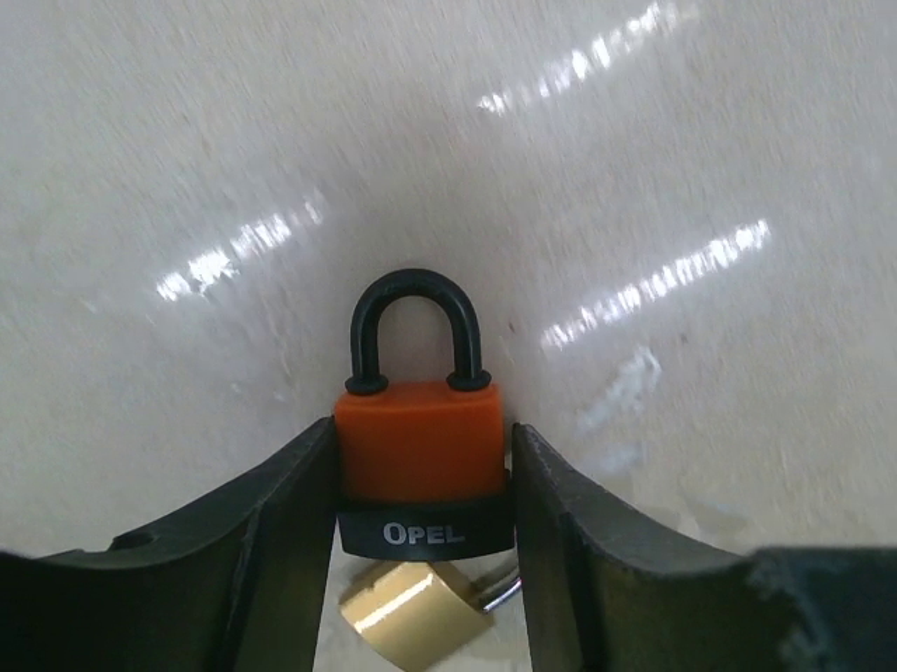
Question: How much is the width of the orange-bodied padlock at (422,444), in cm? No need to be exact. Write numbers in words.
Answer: four centimetres

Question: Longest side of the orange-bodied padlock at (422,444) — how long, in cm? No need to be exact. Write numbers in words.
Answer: seven centimetres

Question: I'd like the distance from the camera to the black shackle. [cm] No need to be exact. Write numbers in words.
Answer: thirteen centimetres

